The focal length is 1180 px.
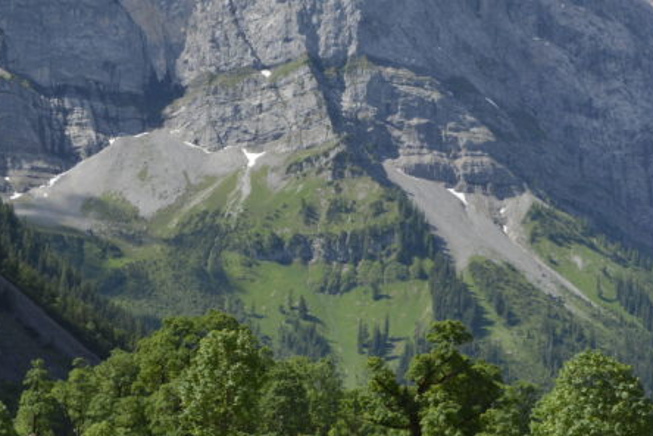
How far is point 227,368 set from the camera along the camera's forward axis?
3094 inches

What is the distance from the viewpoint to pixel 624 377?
77.0m

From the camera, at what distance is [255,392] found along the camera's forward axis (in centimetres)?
7966

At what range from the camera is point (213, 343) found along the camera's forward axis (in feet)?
259
